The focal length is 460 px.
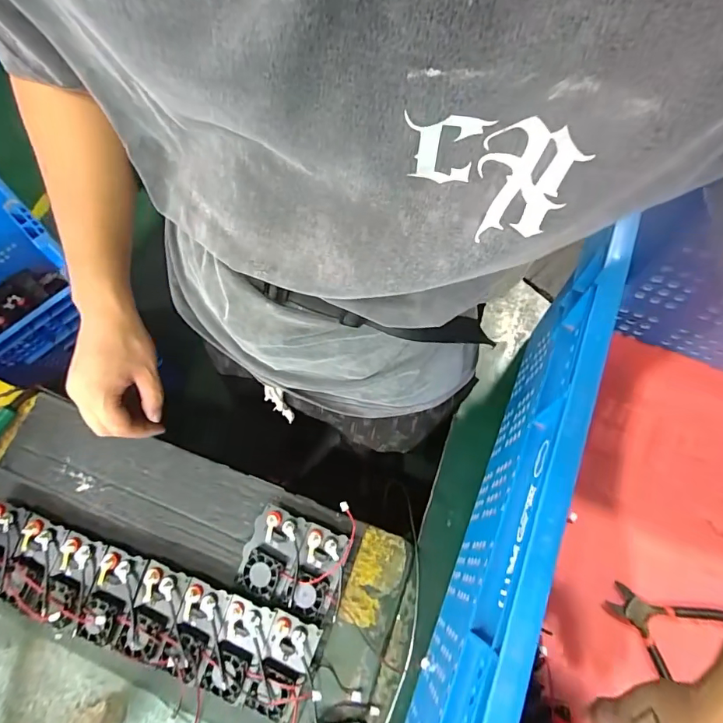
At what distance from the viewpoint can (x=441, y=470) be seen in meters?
0.561

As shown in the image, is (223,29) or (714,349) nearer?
(223,29)

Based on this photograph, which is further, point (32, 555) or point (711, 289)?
point (32, 555)

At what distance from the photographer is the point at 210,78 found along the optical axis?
0.675 feet

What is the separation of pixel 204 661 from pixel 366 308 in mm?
400

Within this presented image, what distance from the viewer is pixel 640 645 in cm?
47.4

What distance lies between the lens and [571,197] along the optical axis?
0.602 ft

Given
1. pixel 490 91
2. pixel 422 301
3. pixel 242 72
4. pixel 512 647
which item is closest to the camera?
pixel 490 91

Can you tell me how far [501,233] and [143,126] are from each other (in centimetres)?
28.3

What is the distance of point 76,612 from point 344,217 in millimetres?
495

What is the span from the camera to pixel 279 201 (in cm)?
30.2

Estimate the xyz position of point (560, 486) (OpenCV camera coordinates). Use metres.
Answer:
(0.105, 0.065, 0.250)

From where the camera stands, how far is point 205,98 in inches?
8.77

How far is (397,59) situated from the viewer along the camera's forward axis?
0.564 feet

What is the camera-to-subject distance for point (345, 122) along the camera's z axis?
208mm

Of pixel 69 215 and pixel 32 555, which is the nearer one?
pixel 69 215

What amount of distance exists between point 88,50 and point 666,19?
315 millimetres

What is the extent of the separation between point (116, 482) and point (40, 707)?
22.0 cm

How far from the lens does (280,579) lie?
498 mm

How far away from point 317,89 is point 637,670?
56.4 centimetres

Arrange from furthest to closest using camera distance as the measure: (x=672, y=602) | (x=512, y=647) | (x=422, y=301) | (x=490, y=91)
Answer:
(x=672, y=602)
(x=422, y=301)
(x=512, y=647)
(x=490, y=91)

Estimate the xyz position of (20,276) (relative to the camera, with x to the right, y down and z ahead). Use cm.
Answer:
(-75.0, -18.8, 99.6)

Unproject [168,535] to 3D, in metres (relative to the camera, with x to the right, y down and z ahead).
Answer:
(-0.222, 0.199, 0.540)
